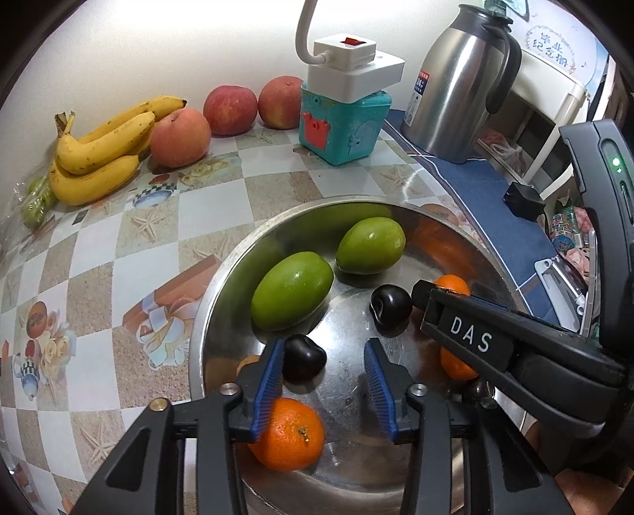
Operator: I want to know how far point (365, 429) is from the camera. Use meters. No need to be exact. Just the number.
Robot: 0.13
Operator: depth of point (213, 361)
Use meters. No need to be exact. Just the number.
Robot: 0.11
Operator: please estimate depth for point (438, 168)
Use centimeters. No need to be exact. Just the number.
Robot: 28
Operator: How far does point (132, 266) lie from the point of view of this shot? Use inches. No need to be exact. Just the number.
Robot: 6
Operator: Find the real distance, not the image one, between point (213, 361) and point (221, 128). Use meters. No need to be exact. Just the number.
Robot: 0.27
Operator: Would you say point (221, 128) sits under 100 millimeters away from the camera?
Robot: nope
